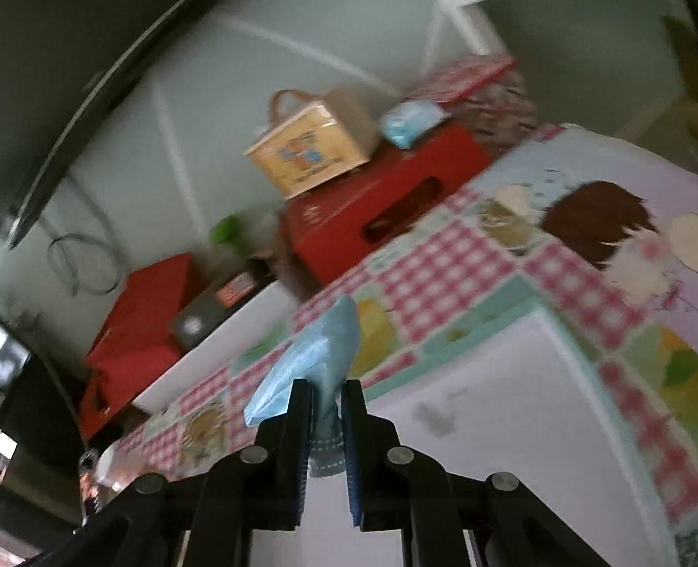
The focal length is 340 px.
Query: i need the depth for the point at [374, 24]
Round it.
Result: 23 inches.
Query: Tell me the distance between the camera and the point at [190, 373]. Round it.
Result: 21 inches.
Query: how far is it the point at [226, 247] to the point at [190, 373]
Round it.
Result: 13 inches.
